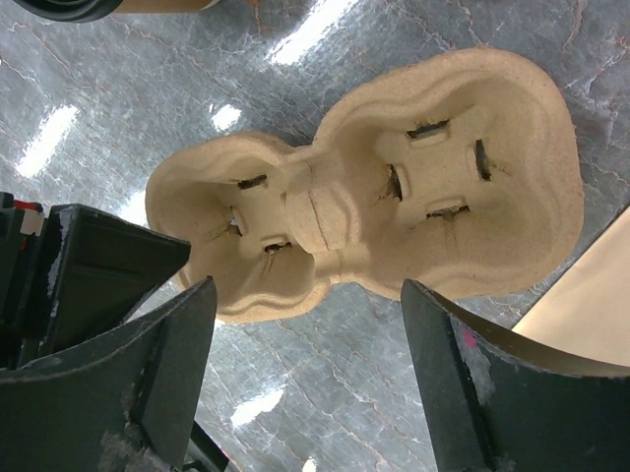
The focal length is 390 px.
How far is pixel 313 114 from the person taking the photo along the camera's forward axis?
0.742 feet

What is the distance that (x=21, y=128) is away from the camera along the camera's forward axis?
1.002 feet

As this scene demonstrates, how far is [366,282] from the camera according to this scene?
0.20m

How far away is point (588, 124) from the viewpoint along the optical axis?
18.5cm

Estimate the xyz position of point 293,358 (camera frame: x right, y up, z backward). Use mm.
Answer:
(-15, -97, -306)

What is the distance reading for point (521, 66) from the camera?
0.466 ft

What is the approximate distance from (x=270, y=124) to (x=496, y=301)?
0.18 metres

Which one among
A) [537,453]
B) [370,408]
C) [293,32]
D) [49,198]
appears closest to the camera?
[537,453]

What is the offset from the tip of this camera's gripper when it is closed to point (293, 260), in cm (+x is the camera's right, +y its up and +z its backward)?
(-1.0, 0.7, -8.7)

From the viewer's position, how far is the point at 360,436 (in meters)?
0.32

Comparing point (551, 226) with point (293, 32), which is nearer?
point (551, 226)

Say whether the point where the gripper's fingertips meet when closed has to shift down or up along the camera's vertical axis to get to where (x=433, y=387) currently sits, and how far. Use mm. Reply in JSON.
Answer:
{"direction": "down", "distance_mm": 24}

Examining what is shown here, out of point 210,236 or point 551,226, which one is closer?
point 551,226

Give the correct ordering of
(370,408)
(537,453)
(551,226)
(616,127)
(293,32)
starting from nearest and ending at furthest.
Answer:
(537,453), (551,226), (616,127), (293,32), (370,408)

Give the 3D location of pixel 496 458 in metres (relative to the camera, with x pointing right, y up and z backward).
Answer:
(0.037, -0.044, -0.076)

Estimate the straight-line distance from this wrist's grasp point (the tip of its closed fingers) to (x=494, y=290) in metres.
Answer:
0.09

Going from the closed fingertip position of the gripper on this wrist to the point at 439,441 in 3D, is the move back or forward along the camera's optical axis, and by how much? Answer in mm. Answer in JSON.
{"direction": "back", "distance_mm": 41}

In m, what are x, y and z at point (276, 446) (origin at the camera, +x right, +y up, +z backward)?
(-0.035, -0.196, -0.357)

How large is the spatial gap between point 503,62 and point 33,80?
0.32 m

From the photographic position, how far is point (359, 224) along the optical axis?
0.603 feet

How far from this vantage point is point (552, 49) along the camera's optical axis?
0.586 feet

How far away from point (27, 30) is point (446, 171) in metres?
0.30

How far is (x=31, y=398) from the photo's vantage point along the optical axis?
52 millimetres

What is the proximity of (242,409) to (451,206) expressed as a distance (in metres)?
0.27

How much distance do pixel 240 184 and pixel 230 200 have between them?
0.051 ft

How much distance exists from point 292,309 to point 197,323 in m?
0.09

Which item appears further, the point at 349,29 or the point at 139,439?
the point at 349,29
